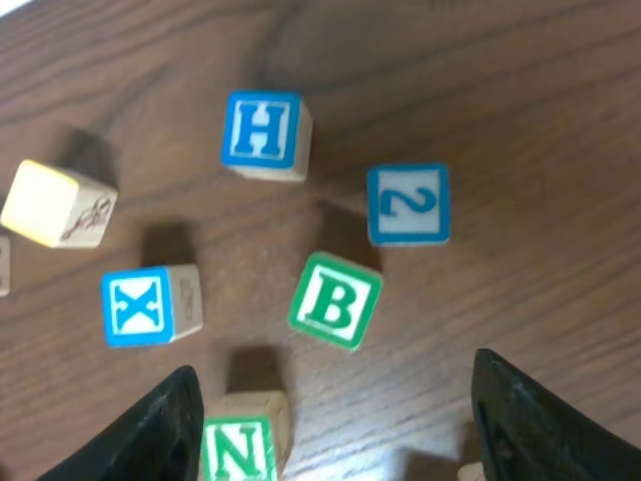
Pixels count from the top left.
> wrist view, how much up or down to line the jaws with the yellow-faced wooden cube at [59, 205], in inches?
Up: 0.3 inches.
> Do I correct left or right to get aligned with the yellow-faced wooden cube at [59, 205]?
Left.
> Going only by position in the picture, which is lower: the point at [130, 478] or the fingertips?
The point at [130, 478].
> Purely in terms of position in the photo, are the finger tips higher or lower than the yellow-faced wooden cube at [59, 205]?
Lower.
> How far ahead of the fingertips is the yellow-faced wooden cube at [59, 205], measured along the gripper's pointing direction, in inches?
4.0 inches.
